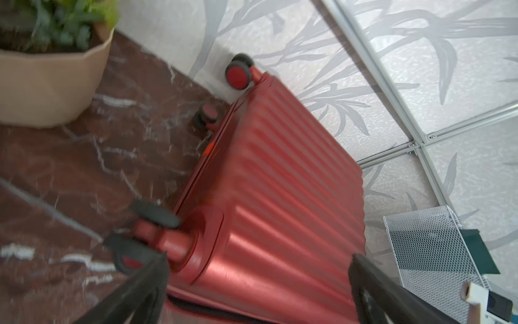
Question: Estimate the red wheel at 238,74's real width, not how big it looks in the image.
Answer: 5.3 cm

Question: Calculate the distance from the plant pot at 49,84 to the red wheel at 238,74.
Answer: 26.9 cm

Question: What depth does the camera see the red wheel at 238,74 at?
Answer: 36.2 cm

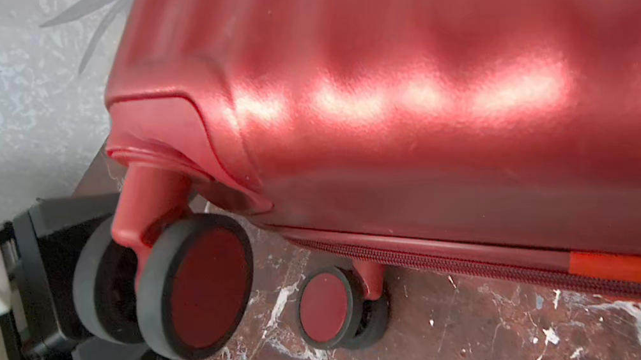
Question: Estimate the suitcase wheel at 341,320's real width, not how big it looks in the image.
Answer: 6.9 cm

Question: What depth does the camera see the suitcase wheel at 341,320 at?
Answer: 30.7 cm

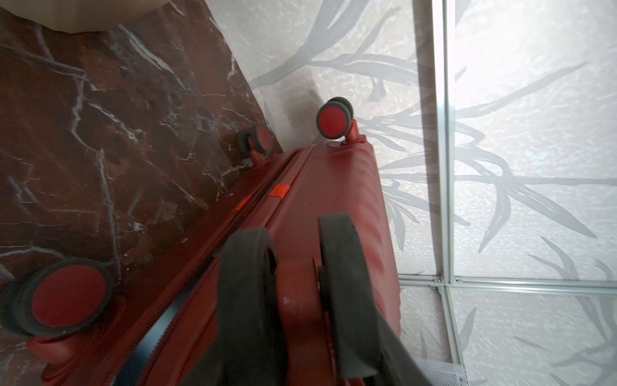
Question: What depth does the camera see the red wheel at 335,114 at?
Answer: 31.6 cm

